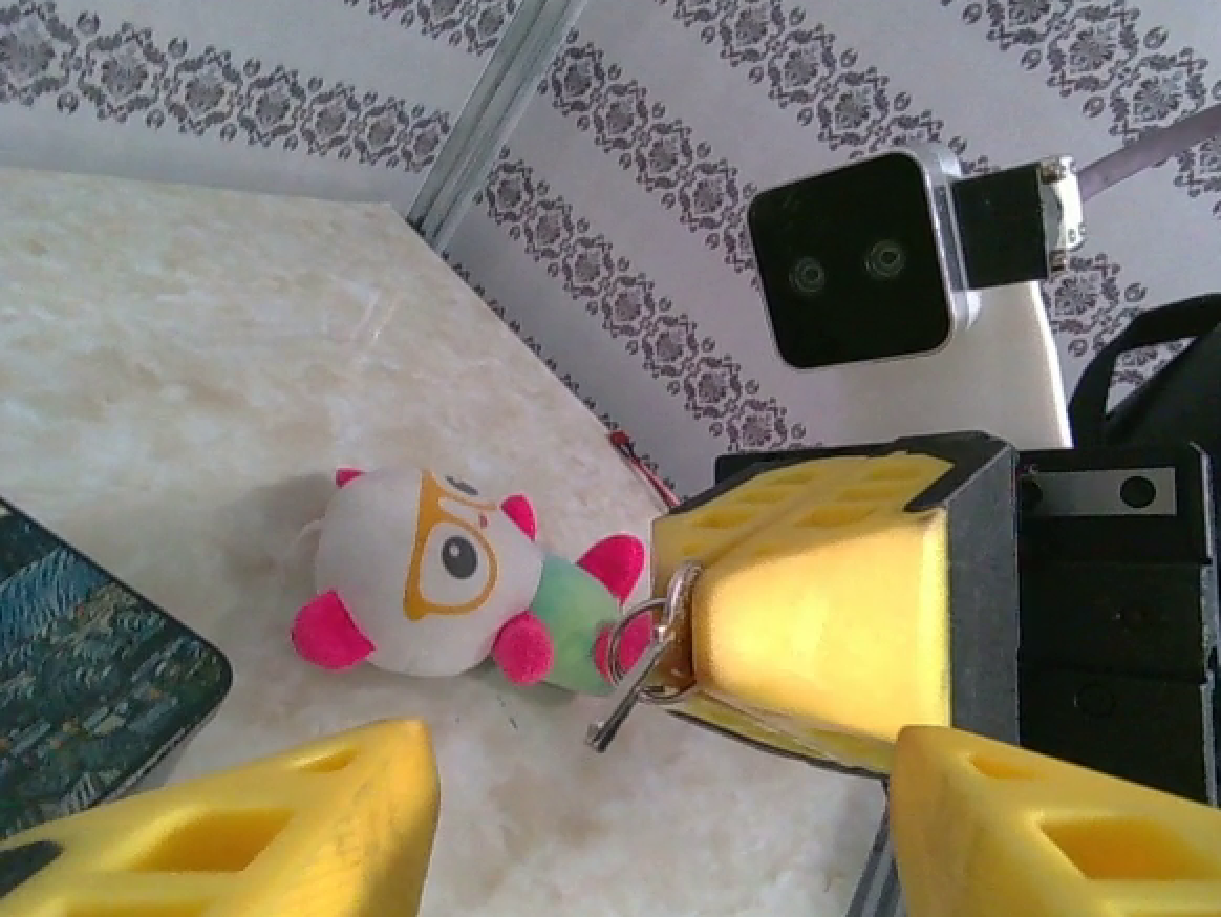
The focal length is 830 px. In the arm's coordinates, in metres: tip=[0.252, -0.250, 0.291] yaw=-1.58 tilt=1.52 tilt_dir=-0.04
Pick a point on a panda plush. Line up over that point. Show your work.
Panda plush: at (441, 573)
Going straight down, the gripper lands: below the picture
Error right in the picture ≈ 0.006 m
Error up in the picture ≈ 0.252 m
Picture right, in the arm's axes = (cos(yaw), sin(yaw)) = (cos(-1.58), sin(-1.58)) = (-0.009, -1.000)
Picture up, in the arm's axes = (-sin(yaw), cos(yaw)) = (1.000, -0.009)
Move = error right × picture right + error up × picture up = 0.006 × (-0.009, -1.000) + 0.252 × (1.000, -0.009) = (0.252, -0.008) m
New position = tip + move = (0.252, -0.250) + (0.252, -0.008) = (0.504, -0.258) m
Distance to move = √(0.252² + (-0.008)²) = 0.252 m
Lined up before moving (within 0.02 m)? 0.252 ≥ 0.02, so no
